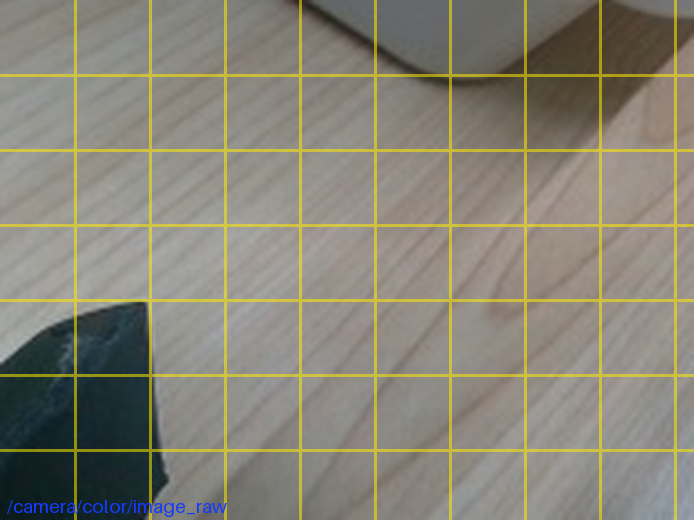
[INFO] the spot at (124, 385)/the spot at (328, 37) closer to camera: spot at (124, 385)
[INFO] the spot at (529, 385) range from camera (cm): 12.4
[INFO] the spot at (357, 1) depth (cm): 16.7
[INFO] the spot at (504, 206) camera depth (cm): 14.8
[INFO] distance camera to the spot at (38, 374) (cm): 7.8
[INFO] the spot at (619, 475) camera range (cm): 11.5
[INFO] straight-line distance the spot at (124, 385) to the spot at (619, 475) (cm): 7.4
